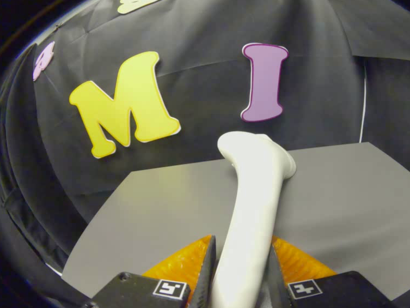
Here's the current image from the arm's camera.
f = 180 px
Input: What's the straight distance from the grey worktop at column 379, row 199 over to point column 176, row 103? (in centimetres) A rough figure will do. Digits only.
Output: 53
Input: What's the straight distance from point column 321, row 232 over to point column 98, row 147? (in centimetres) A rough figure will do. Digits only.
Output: 69
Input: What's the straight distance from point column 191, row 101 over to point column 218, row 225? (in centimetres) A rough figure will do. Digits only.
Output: 43
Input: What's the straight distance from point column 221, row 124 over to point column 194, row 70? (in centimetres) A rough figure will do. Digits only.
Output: 21
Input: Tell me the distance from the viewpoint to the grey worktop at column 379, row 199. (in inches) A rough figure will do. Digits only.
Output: 5
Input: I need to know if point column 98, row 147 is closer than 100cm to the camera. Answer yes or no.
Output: yes
